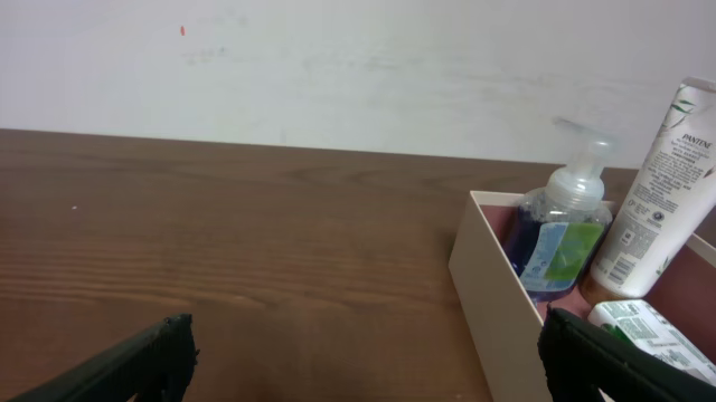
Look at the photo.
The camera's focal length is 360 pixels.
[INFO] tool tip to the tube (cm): 30.9
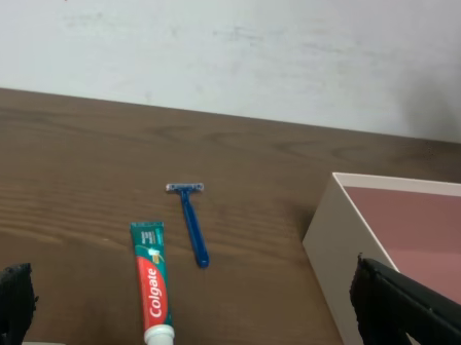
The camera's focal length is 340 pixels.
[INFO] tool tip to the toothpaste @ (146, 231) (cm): 23.6
